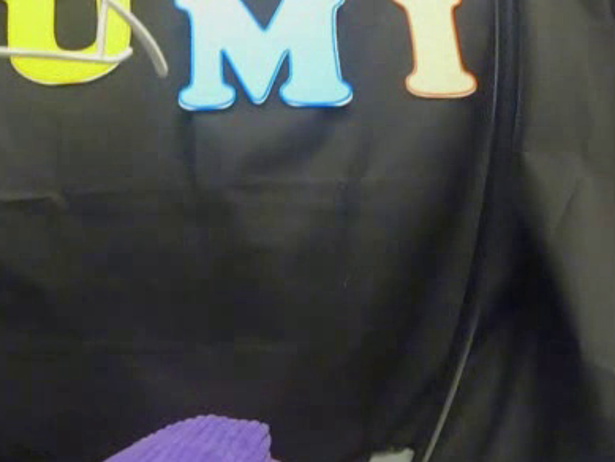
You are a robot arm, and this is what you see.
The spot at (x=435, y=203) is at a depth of 1140 millimetres.
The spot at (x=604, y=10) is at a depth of 840 millimetres.
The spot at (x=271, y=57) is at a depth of 1001 millimetres.
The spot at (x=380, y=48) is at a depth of 1042 millimetres.
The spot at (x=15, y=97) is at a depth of 898 millimetres.
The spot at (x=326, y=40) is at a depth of 1014 millimetres.
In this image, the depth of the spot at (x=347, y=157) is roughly 1080 millimetres.
